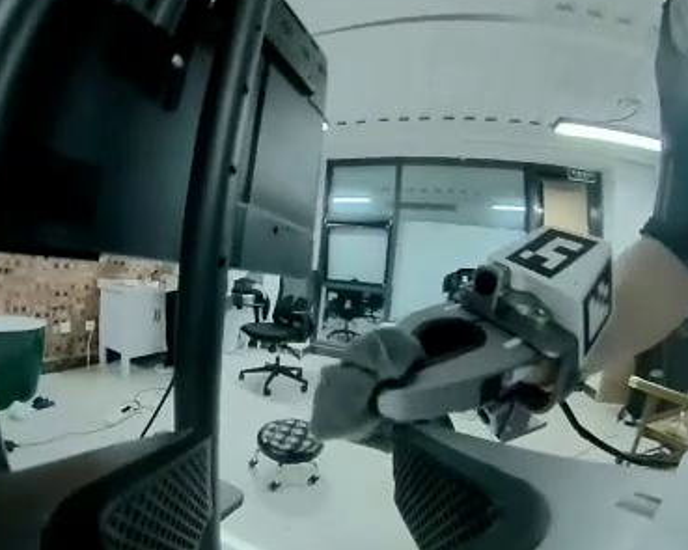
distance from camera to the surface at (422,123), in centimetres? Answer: 321.8 cm
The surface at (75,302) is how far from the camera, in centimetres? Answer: 178.1 cm
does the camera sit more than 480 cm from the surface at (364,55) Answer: Nope
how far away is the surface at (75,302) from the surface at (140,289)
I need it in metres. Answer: 0.606 m
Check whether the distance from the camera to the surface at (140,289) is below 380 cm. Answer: Yep
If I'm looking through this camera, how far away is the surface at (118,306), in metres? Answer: 2.005 m
